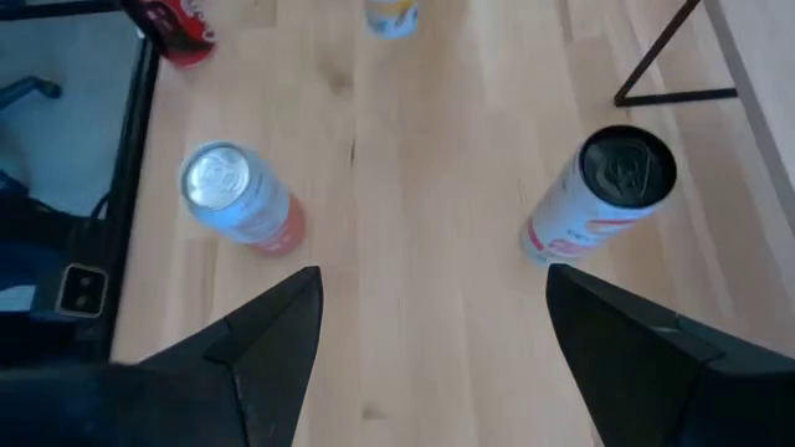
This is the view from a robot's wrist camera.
I'd like to know the width of the red-and-silver can at 616,179.
a: 53 millimetres b: 25 millimetres
a
How much distance separates the camera from the red-and-silver can at 616,179?
a: 992 millimetres b: 234 millimetres c: 613 millimetres d: 379 millimetres
b
